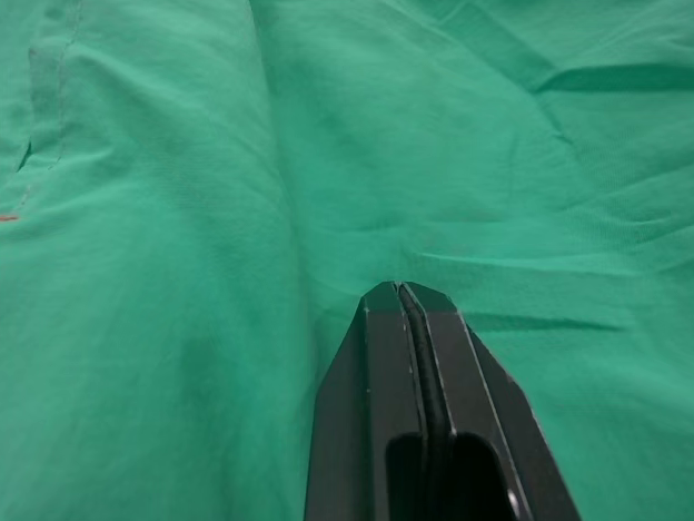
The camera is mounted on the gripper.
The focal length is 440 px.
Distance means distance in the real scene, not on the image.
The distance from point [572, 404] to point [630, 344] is 0.017 m.
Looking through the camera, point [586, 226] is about 0.099 m away.
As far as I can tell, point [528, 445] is 0.058 m from the camera.
